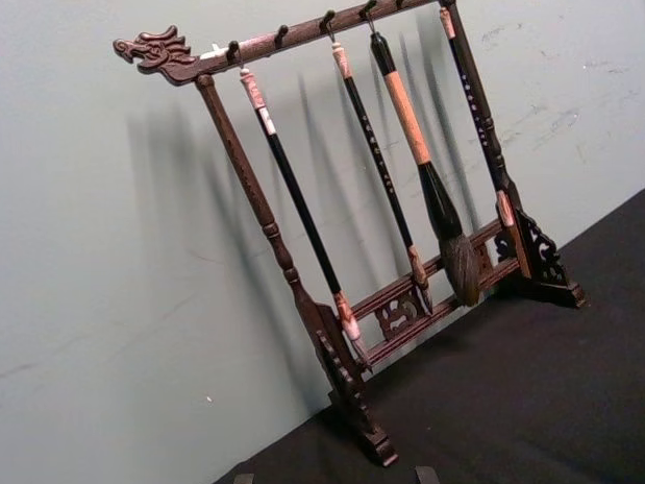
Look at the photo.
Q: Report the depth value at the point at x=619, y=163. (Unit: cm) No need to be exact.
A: approx. 60 centimetres
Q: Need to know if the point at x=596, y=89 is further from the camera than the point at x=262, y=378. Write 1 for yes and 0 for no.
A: 1
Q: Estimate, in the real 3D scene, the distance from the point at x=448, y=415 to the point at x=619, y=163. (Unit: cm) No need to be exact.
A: approx. 48 centimetres
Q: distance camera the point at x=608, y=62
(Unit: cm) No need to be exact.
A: approx. 57 centimetres
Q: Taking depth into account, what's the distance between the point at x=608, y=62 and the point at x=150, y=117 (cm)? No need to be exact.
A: approx. 62 centimetres
